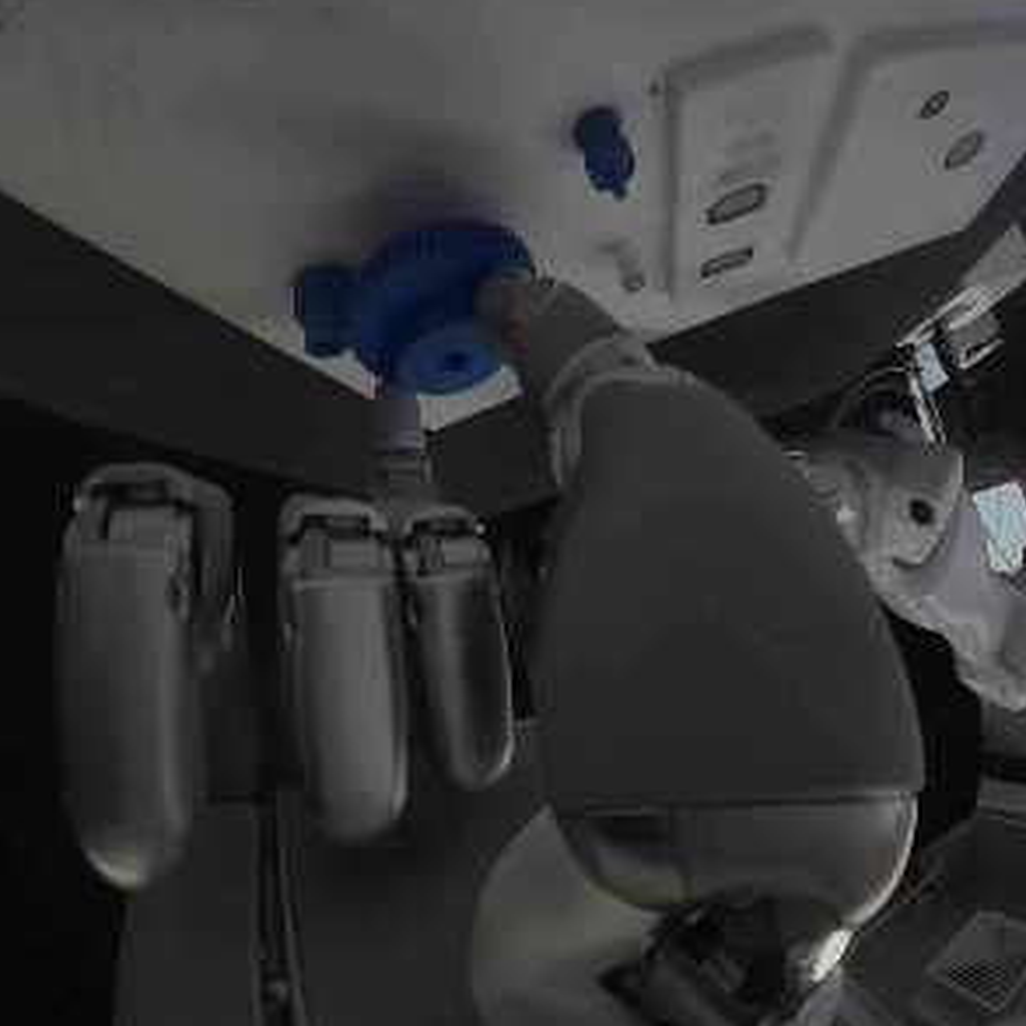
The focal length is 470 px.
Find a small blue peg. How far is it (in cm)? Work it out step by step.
Position in the image: (604, 148)
Opposite edges: (592, 110), (620, 197)
Apparent size = √((620 - 592)² + (197 - 110)²) = 91 px
Actual size ≈ 2.2 cm
Depth = focal length × actual size / apparent size = 470 × 2.2 / 91 = 11.4 cm
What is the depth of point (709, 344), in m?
0.30
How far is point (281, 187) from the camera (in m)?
0.11
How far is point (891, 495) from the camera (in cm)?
25.7
